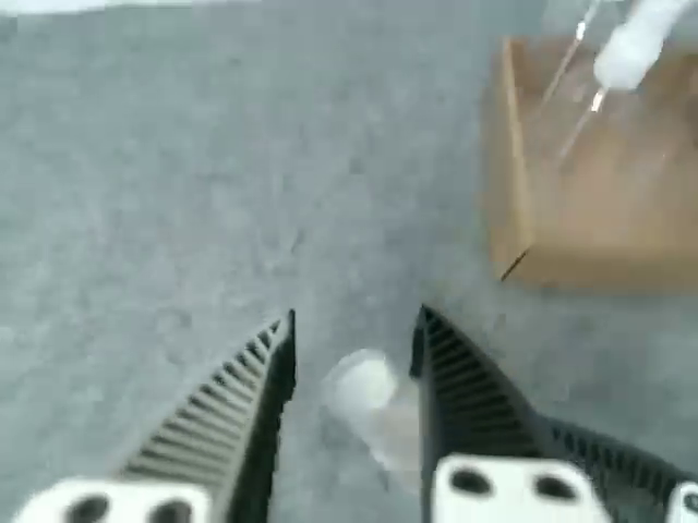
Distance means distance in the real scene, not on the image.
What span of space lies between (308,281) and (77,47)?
11.05 inches

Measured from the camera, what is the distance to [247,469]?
0.277 ft

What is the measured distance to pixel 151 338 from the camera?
11.43 inches

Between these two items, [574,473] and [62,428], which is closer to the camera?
[574,473]

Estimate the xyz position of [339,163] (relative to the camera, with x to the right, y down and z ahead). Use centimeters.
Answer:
(-0.6, -7.1, 34.0)

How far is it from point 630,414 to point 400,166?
0.204m

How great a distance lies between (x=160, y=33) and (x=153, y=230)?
184mm

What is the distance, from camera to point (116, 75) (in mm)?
378

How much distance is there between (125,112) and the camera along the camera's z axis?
0.360 meters

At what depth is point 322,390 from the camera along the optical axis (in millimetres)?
273

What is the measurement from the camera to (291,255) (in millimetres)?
310

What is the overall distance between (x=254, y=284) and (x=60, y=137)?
0.187 m

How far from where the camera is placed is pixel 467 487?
0.256 ft

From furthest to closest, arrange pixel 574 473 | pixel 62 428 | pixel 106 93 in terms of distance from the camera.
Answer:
pixel 106 93 > pixel 62 428 > pixel 574 473

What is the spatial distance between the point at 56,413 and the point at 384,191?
0.772 ft

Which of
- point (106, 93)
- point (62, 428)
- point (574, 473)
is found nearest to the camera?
point (574, 473)

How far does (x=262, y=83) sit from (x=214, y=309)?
181 millimetres

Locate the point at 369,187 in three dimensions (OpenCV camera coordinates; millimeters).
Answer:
(14, -53, 332)

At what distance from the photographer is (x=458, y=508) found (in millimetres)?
70

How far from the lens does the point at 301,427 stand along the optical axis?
265mm

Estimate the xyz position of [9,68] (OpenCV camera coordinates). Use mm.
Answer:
(-265, -155, 383)

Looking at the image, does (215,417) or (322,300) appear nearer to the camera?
(215,417)

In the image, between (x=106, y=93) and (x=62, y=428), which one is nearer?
(x=62, y=428)
